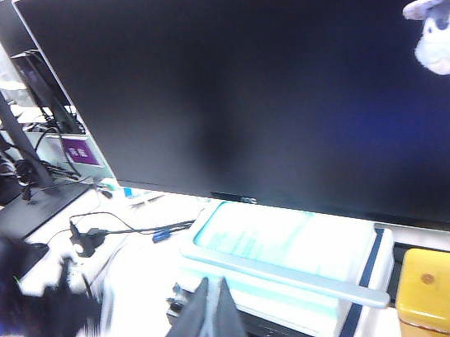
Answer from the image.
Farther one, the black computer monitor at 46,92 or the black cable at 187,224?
the black computer monitor
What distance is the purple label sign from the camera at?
1006 mm
